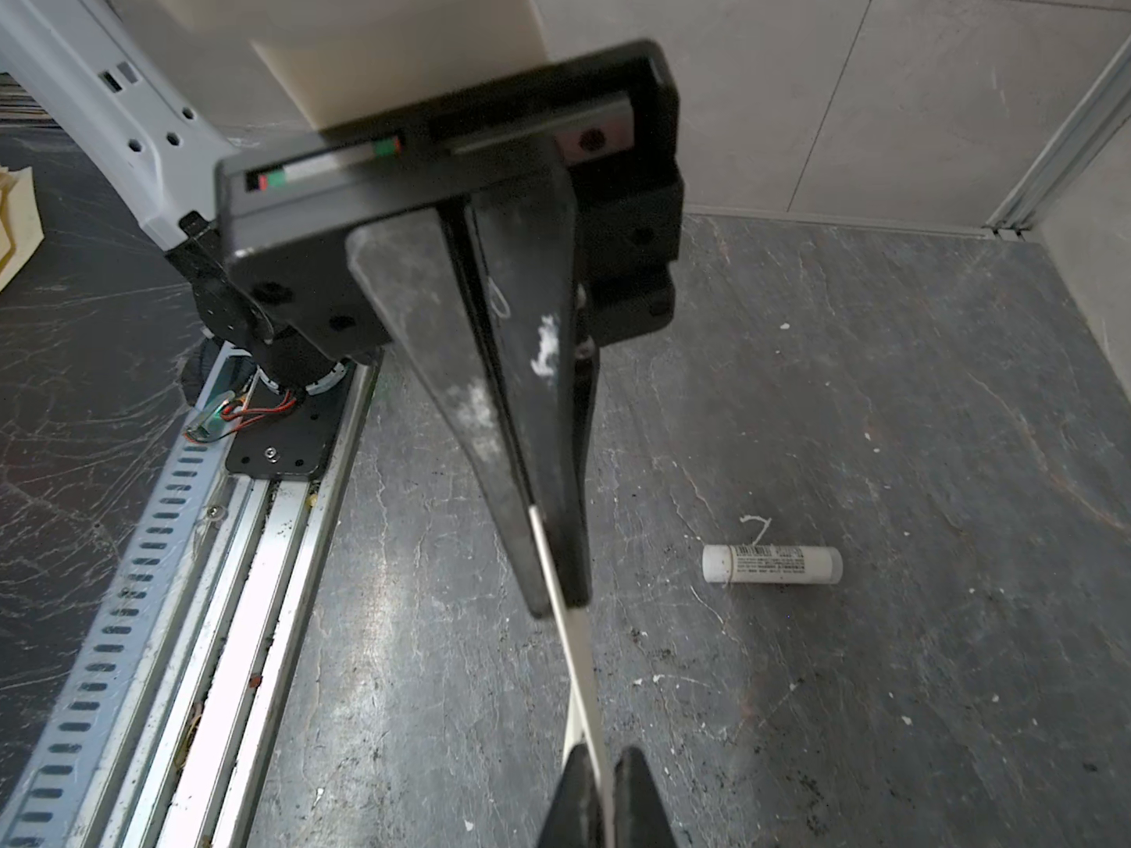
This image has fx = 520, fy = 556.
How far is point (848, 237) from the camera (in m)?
0.59
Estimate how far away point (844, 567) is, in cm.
40.3
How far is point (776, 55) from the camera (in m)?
0.54
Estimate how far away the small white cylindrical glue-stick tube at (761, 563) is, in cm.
38.0
